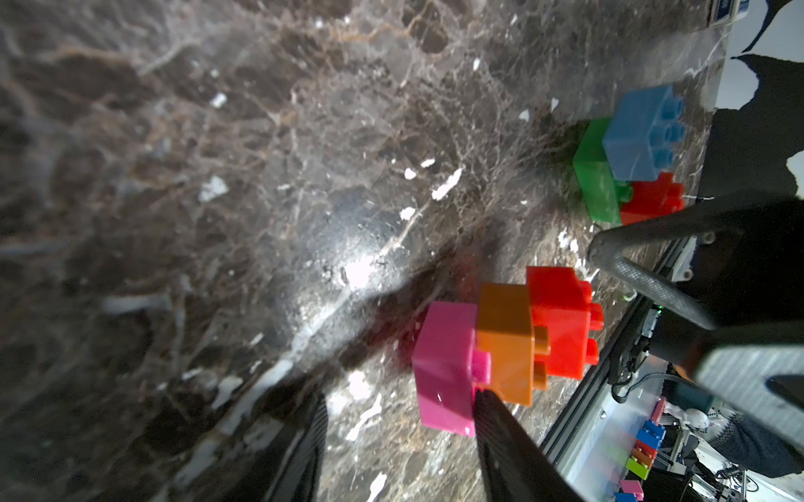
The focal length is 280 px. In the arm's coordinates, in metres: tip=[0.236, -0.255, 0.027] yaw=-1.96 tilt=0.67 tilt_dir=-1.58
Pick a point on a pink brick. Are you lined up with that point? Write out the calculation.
Pink brick: at (443, 369)
Going straight down, the gripper lands at: (369, 375)
Offset right in the picture ~ 0.014 m
Offset up in the picture ~ 0.011 m
Picture right, in the arm's axes = (cos(yaw), sin(yaw)) = (cos(-1.96), sin(-1.96)) = (-0.379, -0.925)
Picture up, in the arm's axes = (-sin(yaw), cos(yaw)) = (0.925, -0.379)
Move = offset right * picture right + offset up * picture up = 0.014 * (-0.379, -0.925) + 0.011 * (0.925, -0.379) = (0.005, -0.017) m
New position = tip + move = (0.236, -0.255) + (0.005, -0.017) = (0.241, -0.272) m
Distance to move = sqrt(0.005**2 + (-0.017)**2) = 0.018 m
Lined up (within 0.02 m)? 0.018 < 0.02, so yes
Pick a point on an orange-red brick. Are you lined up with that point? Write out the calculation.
Orange-red brick: at (561, 321)
Going straight down, the gripper lands at: (369, 375)
Offset right in the picture ~ 0.061 m
Offset up in the picture ~ 0.020 m
Picture right, in the arm's axes = (cos(yaw), sin(yaw)) = (cos(-1.96), sin(-1.96)) = (-0.379, -0.925)
Picture up, in the arm's axes = (-sin(yaw), cos(yaw)) = (0.925, -0.379)
Move = offset right * picture right + offset up * picture up = 0.061 * (-0.379, -0.925) + 0.020 * (0.925, -0.379) = (-0.005, -0.064) m
New position = tip + move = (0.236, -0.255) + (-0.005, -0.064) = (0.231, -0.319) m
Distance to move = sqrt((-0.005)**2 + (-0.064)**2) = 0.064 m
Lined up (within 0.02 m)? 0.064 >= 0.02, so no
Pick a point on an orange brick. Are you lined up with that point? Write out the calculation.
Orange brick: at (507, 339)
Going straight down, the gripper lands at: (369, 375)
Offset right in the picture ~ 0.034 m
Offset up in the picture ~ 0.019 m
Picture right, in the arm's axes = (cos(yaw), sin(yaw)) = (cos(-1.96), sin(-1.96)) = (-0.379, -0.925)
Picture up, in the arm's axes = (-sin(yaw), cos(yaw)) = (0.925, -0.379)
Move = offset right * picture right + offset up * picture up = 0.034 * (-0.379, -0.925) + 0.019 * (0.925, -0.379) = (0.005, -0.039) m
New position = tip + move = (0.236, -0.255) + (0.005, -0.039) = (0.241, -0.294) m
Distance to move = sqrt(0.005**2 + (-0.039)**2) = 0.039 m
Lined up (within 0.02 m)? 0.039 >= 0.02, so no
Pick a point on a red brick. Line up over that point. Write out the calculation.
Red brick: at (651, 200)
Going straight down, the gripper lands at: (369, 375)
Offset right in the picture ~ 0.191 m
Offset up in the picture ~ 0.053 m
Picture right, in the arm's axes = (cos(yaw), sin(yaw)) = (cos(-1.96), sin(-1.96)) = (-0.379, -0.925)
Picture up, in the arm's axes = (-sin(yaw), cos(yaw)) = (0.925, -0.379)
Move = offset right * picture right + offset up * picture up = 0.191 * (-0.379, -0.925) + 0.053 * (0.925, -0.379) = (-0.023, -0.197) m
New position = tip + move = (0.236, -0.255) + (-0.023, -0.197) = (0.213, -0.452) m
Distance to move = sqrt((-0.023)**2 + (-0.197)**2) = 0.198 m
Lined up to begin with (within 0.02 m)? 0.198 >= 0.02, so no
